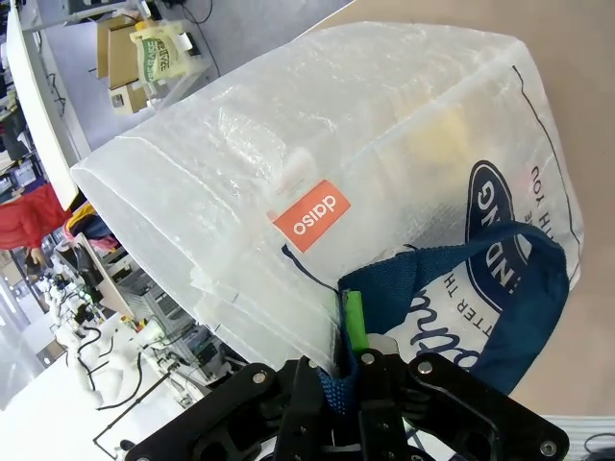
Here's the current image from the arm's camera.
<question>In the actual world, the orange tag located at (x=323, y=206) is how far from the bag located at (x=368, y=139)?
(A) 7 cm
(B) 3 cm</question>
<answer>(B)</answer>
<question>Estimate how far from the lens the orange tag located at (x=323, y=206) is.
(A) 4 cm
(B) 2 cm
(C) 7 cm
(D) 12 cm</question>
<answer>(D)</answer>
